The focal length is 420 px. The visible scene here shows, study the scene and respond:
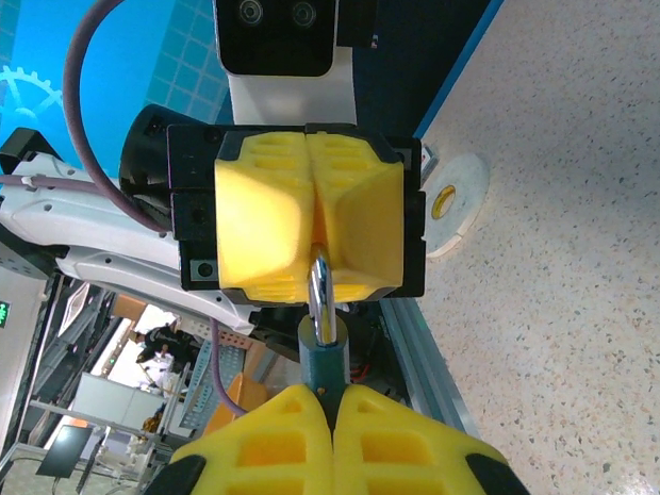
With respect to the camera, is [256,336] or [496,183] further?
[256,336]

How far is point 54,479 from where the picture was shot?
2798 millimetres

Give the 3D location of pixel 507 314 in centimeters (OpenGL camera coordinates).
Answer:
(13.6, -5.1, -31.7)

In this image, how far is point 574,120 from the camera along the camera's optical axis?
33.7cm

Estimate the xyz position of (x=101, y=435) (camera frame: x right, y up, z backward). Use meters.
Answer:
(-1.677, -1.384, -3.004)

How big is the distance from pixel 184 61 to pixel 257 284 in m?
0.64

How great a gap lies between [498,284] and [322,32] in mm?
261

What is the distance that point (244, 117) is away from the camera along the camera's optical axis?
0.541 feet

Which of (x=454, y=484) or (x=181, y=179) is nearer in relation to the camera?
(x=454, y=484)

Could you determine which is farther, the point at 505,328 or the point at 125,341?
the point at 125,341

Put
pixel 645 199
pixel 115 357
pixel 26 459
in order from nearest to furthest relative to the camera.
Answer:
pixel 645 199 < pixel 26 459 < pixel 115 357

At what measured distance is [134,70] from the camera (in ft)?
2.07

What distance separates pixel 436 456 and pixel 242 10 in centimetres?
14.4

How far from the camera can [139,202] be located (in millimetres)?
235

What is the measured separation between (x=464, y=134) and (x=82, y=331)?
14.038 feet

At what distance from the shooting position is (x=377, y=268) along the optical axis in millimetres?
100

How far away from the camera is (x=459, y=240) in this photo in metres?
0.42

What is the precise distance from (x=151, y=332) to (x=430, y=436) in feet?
14.21

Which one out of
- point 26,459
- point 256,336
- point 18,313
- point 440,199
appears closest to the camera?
point 256,336

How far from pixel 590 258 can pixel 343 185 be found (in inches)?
9.52

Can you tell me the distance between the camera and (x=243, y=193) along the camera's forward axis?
3.94 inches

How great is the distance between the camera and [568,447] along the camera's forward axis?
0.753 ft

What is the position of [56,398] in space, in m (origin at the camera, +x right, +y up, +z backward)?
(-2.490, -1.379, -3.731)
